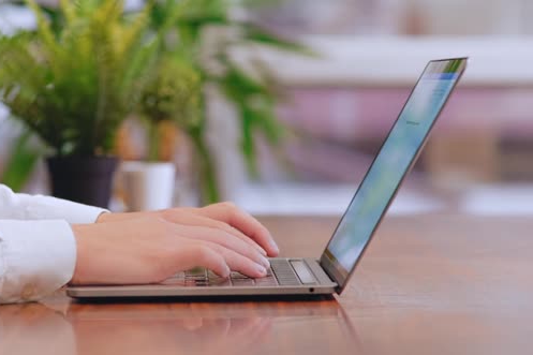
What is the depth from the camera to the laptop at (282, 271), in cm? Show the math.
Opposite edges: (78, 297), (464, 58)
Physical span parallel to the image plane ≈ 36.4 cm
Span in the image = √((464 − 78)² + (297 − 58)²) = 454 px
Focal length ≈ 1470 px
Depth = focal length × physical span ÷ span in the image = 1470 × 36.4 ÷ 454 = 117.9 cm
